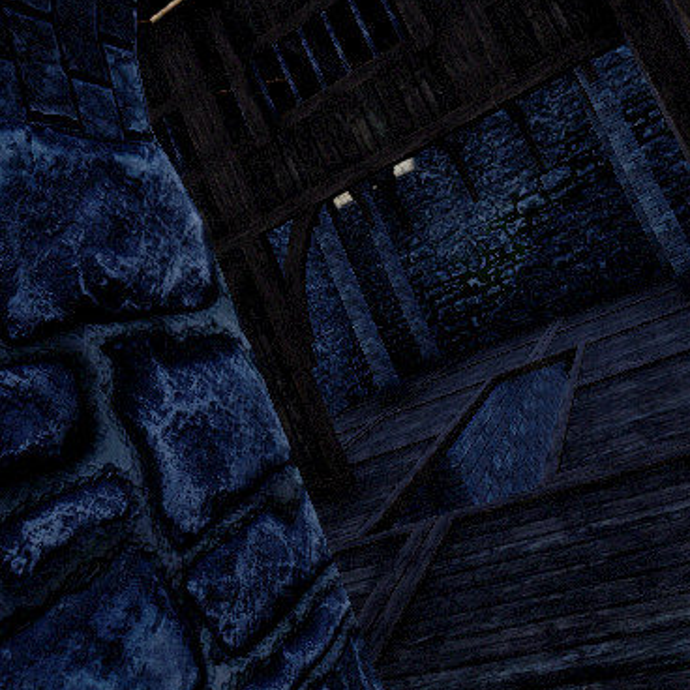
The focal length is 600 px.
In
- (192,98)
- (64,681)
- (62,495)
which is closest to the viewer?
(64,681)

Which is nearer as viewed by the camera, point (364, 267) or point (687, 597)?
point (687, 597)

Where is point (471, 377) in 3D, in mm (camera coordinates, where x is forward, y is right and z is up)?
(11837, 2487, -536)

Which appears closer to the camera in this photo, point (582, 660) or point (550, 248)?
point (582, 660)

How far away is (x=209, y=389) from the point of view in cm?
178

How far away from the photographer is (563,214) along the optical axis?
16.1 m

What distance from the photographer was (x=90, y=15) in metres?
1.75

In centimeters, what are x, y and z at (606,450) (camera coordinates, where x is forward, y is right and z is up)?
(474, 202, -77)

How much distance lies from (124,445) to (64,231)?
55cm

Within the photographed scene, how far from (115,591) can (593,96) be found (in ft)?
37.1

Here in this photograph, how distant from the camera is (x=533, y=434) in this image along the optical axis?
36.2ft

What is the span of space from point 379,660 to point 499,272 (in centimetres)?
1501

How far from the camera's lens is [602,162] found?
1549cm

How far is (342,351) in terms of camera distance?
57.4 feet

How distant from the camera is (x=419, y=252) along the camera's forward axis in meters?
18.0

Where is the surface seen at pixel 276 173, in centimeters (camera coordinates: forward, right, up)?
(640, -74, 192)

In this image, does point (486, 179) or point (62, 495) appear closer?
point (62, 495)

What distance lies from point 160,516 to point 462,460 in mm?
6380

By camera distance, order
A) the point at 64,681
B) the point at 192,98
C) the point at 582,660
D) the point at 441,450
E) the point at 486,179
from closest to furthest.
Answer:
the point at 64,681
the point at 582,660
the point at 192,98
the point at 441,450
the point at 486,179

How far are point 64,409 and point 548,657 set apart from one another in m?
2.30

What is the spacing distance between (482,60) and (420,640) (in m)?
4.68

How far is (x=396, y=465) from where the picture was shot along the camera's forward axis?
734cm

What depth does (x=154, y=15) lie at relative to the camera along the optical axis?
21.8ft
